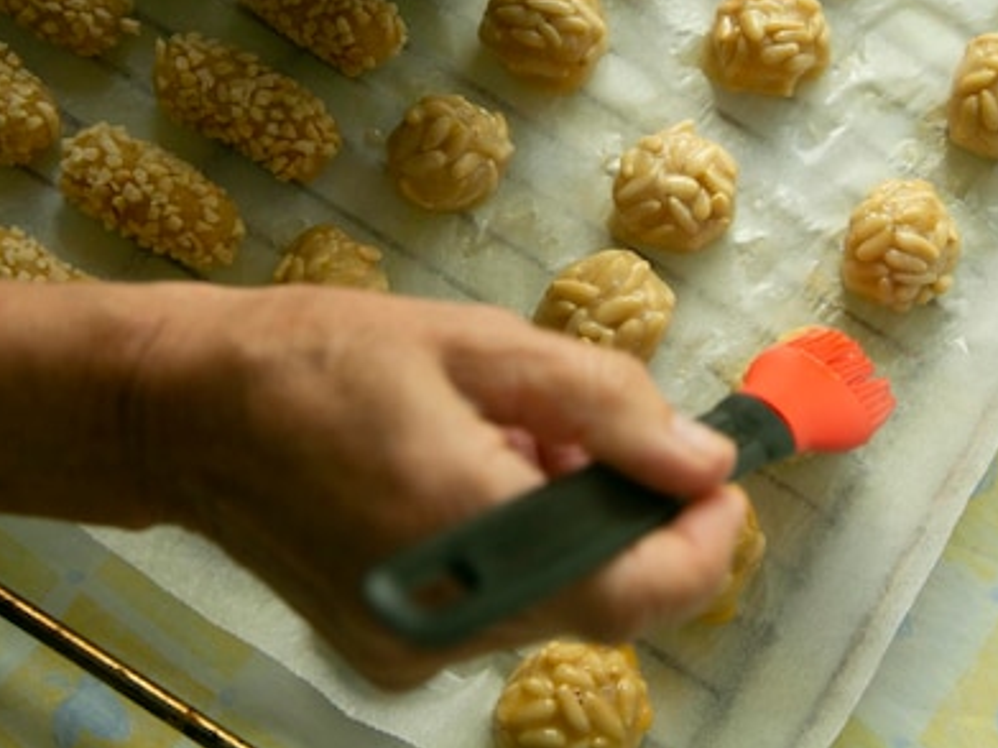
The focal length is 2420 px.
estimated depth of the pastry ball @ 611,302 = 0.685 metres.
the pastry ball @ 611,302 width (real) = 0.037 metres.
